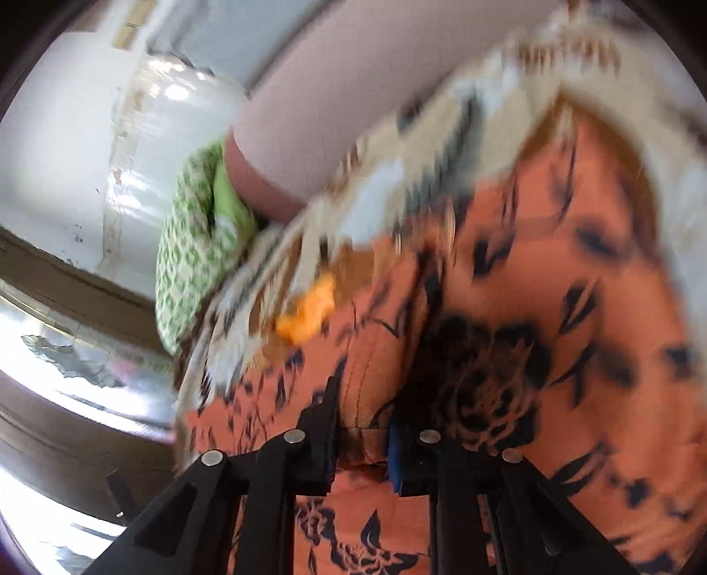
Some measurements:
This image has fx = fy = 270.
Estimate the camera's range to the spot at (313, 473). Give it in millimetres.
65 millimetres
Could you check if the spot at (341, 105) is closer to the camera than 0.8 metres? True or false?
true
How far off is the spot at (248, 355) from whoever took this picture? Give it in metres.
0.365 metres
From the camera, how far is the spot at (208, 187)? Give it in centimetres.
49.3 centimetres
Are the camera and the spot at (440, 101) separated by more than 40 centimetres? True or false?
false
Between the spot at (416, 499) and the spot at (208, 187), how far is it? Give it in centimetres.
64.7 centimetres
